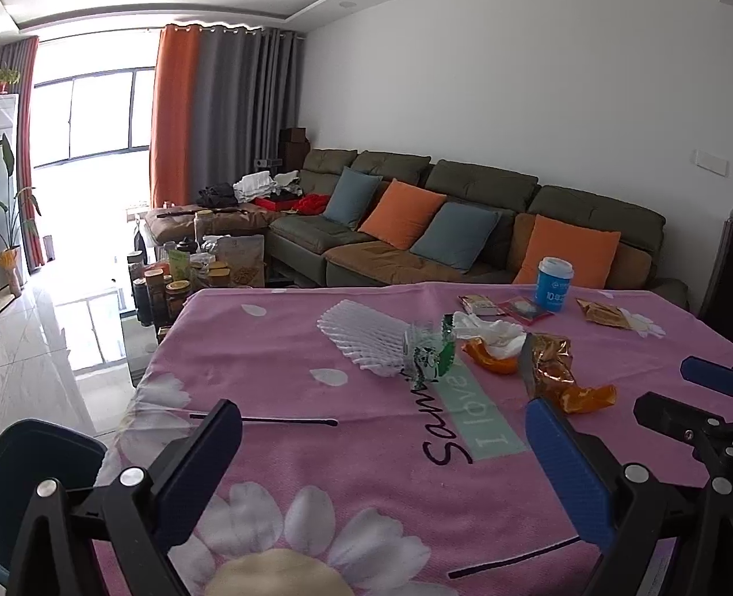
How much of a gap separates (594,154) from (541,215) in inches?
18.99

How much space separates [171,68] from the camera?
2.51m

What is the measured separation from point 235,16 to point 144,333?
332.5 centimetres

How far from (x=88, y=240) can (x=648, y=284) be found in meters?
4.72

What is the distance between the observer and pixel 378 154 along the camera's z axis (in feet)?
7.97

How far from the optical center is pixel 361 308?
1.312 feet

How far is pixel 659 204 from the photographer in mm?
1227

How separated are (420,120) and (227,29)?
242.4 cm

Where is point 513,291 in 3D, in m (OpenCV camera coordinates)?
(0.242, -0.012, 0.548)

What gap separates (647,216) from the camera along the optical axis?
1.20 meters

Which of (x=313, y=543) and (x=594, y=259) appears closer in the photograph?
(x=313, y=543)

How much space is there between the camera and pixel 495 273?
159.4 cm

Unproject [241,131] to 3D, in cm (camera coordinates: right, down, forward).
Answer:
(-132.9, -175.5, 326.8)

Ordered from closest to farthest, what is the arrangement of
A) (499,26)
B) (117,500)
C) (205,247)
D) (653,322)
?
(117,500) < (653,322) < (205,247) < (499,26)

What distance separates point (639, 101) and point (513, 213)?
3.166ft

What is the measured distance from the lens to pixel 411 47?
2195 mm

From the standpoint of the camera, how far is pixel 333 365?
1.110 ft

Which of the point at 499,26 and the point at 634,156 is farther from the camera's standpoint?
the point at 499,26

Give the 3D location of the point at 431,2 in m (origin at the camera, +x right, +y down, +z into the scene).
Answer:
(0.455, -2.236, 1.938)

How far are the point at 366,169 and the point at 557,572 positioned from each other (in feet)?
8.34

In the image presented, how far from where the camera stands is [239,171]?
342.8cm

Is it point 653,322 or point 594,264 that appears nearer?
point 653,322

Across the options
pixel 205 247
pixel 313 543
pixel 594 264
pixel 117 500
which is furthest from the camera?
pixel 205 247
